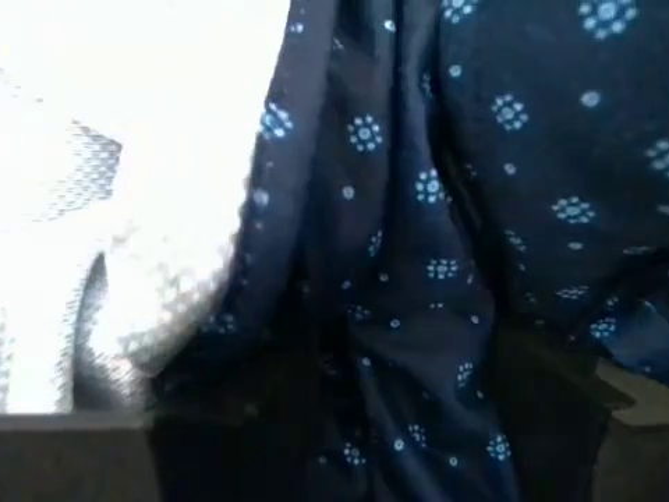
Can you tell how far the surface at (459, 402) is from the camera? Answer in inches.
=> about 3.4 inches
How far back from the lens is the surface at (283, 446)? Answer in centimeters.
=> about 7.7 centimeters
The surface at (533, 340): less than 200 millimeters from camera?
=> yes
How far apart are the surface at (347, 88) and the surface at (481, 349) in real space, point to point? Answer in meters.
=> about 0.056 meters
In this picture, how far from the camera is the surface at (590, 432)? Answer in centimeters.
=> about 6.2 centimeters
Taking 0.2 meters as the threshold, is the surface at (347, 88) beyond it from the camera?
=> no
